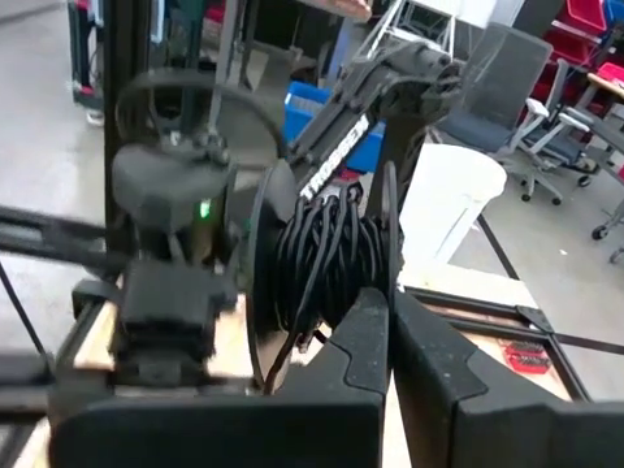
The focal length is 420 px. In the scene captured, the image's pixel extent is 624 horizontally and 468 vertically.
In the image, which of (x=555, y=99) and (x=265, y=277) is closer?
(x=265, y=277)

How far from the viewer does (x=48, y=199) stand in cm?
184.5

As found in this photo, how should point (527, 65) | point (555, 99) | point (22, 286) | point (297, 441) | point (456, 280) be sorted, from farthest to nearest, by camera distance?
point (555, 99)
point (527, 65)
point (22, 286)
point (456, 280)
point (297, 441)

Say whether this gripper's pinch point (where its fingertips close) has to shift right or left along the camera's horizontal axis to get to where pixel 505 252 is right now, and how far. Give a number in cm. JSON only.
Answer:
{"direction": "right", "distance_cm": 120.9}

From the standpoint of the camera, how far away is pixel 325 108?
379 millimetres

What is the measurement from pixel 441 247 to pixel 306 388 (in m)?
1.985

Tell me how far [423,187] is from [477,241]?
105.2cm

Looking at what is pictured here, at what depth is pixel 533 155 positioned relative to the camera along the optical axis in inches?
130.54

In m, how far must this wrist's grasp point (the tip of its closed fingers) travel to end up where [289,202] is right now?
0.049

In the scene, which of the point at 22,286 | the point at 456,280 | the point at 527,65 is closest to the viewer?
the point at 456,280

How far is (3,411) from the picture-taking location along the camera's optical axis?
24.5 centimetres

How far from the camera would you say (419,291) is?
2.421 ft

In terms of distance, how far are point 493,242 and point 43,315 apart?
7.853 feet

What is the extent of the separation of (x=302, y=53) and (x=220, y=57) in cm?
110.4

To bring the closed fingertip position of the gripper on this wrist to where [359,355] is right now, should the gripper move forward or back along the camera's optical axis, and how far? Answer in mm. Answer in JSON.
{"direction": "back", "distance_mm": 38}

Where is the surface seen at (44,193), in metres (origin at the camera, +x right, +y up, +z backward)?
(-1.123, 0.173, -1.874)

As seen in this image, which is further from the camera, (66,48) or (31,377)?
(66,48)

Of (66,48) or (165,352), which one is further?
(66,48)

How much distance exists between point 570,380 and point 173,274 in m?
0.697

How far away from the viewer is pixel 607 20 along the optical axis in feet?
12.808

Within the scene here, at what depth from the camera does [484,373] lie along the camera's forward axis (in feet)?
0.205

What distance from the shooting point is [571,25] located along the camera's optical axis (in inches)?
151.49

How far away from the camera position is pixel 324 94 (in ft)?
7.255

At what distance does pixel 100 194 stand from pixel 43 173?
0.881 feet

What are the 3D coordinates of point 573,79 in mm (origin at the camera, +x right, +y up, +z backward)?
(2315, 1363, -3511)

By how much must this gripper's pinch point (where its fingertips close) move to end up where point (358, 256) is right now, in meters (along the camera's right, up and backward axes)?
(-0.007, 0.013, -0.011)

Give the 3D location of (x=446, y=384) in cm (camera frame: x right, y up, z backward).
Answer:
(2.0, -2.2, -6.1)
